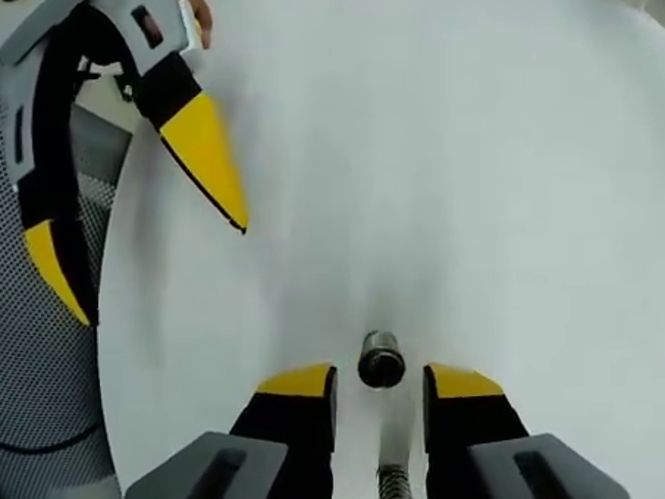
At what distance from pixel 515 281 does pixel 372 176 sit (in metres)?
0.097

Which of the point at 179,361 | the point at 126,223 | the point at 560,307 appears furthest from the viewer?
the point at 126,223

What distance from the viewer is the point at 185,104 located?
0.090 m

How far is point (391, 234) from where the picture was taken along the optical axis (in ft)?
0.517

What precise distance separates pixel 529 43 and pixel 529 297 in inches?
7.98

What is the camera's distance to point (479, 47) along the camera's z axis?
17.5 centimetres

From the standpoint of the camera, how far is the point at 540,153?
6.10 inches

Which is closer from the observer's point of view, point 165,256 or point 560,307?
point 560,307

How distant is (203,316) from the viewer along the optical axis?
16.2 cm

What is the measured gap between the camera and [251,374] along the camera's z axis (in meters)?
0.153

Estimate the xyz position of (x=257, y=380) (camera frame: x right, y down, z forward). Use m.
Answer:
(-0.041, 0.069, 0.152)

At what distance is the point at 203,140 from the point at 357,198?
0.090 m

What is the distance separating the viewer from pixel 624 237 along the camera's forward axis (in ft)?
0.450

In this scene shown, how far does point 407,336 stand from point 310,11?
25.1 cm

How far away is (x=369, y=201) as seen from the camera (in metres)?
0.162

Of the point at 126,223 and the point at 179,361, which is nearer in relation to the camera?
the point at 179,361

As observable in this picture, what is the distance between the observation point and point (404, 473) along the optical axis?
0.128 m

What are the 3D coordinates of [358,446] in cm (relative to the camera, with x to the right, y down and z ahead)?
(1.1, 10.3, 13.8)

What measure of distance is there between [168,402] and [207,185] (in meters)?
0.142

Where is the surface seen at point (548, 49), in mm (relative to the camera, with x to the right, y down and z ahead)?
(173, -165, 170)

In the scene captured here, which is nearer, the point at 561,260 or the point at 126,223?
the point at 561,260

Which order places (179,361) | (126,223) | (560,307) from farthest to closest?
(126,223), (179,361), (560,307)

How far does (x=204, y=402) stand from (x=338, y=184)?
0.146 m
